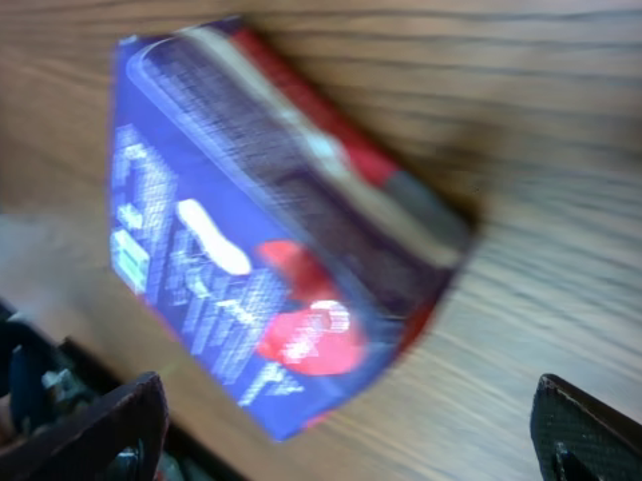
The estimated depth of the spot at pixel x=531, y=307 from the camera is 14.5 cm.
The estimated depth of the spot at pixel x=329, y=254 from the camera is 11.9 cm.
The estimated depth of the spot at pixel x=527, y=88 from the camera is 11.5 cm.
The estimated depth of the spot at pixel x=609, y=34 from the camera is 9.8 cm.
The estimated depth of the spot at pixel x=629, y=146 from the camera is 10.6 cm.
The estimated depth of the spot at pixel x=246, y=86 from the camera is 13.7 cm.
